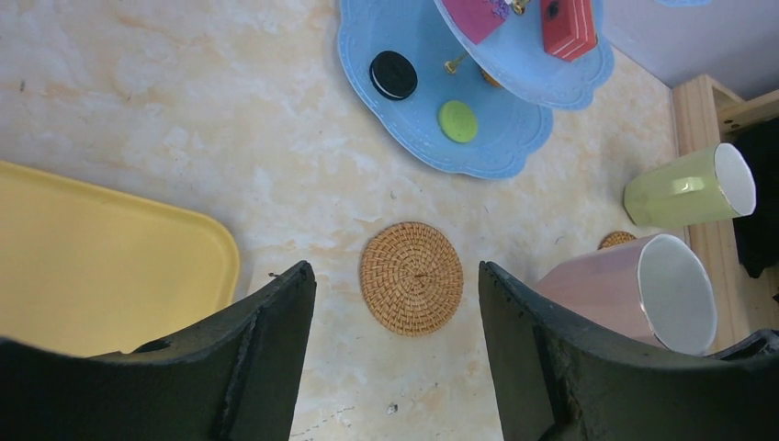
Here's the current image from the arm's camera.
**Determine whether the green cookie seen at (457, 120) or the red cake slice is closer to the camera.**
The red cake slice

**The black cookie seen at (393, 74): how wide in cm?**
Roughly 4.6 cm

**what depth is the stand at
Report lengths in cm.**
Roughly 37.9 cm

